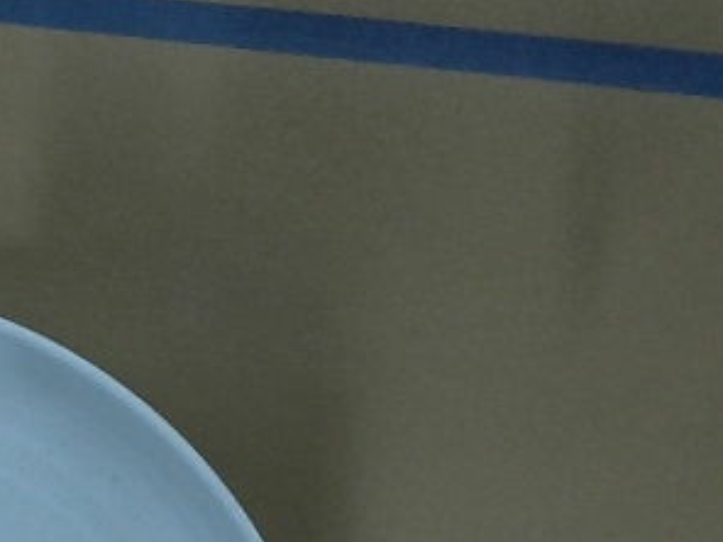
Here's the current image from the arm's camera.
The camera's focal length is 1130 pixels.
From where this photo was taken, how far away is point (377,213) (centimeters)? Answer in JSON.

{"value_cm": 27.0}

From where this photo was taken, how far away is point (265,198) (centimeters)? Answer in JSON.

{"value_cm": 26.9}

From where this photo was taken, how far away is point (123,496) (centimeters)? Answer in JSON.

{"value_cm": 25.7}

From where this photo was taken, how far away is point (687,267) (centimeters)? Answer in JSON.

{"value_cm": 27.1}

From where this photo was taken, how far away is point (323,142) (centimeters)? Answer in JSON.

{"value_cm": 26.9}

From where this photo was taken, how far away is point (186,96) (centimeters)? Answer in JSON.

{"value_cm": 26.9}

